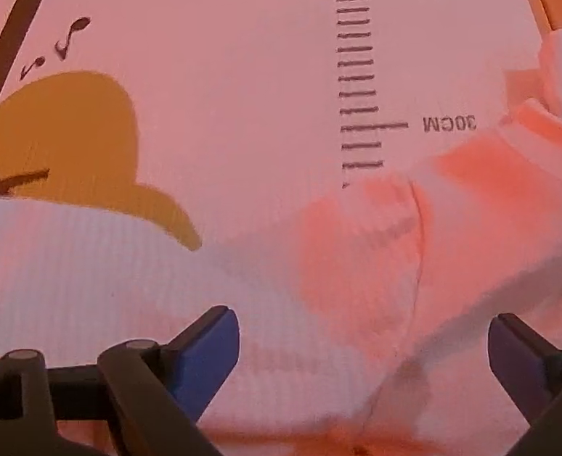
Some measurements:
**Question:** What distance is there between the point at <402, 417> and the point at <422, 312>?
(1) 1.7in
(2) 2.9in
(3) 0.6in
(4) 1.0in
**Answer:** (1)

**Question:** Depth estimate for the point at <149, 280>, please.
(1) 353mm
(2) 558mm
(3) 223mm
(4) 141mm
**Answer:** (3)

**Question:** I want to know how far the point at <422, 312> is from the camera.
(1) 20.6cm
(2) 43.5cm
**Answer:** (1)

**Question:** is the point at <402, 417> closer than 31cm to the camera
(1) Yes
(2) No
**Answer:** (1)

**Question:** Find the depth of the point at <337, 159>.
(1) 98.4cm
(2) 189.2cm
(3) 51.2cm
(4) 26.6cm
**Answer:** (4)

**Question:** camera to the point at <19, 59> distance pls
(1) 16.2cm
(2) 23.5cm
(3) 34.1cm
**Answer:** (3)

